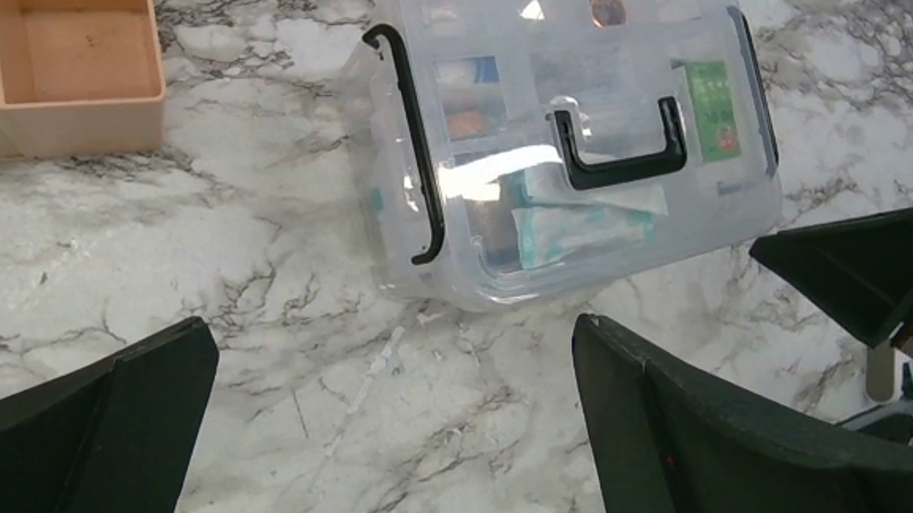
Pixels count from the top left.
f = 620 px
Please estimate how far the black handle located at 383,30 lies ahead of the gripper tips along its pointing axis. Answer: about 7 in
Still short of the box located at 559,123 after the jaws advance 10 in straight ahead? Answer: no
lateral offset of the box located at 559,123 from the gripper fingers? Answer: 3 in to the right
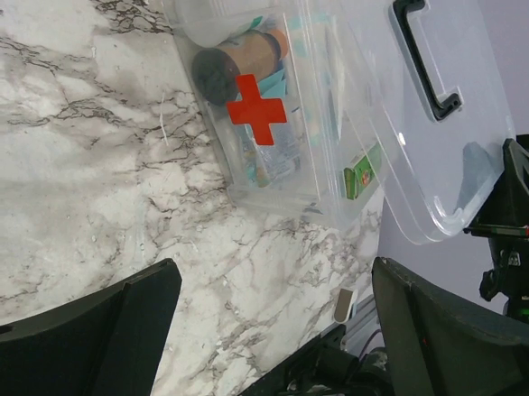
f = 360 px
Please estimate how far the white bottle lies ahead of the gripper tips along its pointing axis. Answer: about 8 in
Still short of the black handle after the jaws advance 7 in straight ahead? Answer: no
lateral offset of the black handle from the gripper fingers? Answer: 4 in to the right
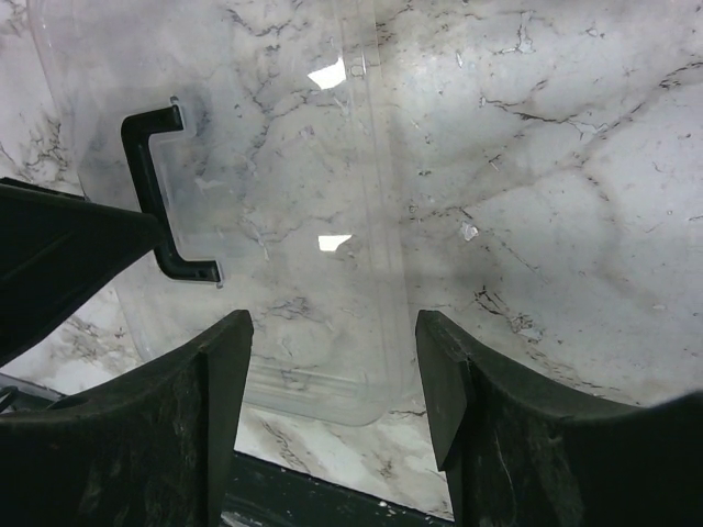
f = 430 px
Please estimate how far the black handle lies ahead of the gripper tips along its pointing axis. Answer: about 4 in
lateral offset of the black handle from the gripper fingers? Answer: 3 in to the left
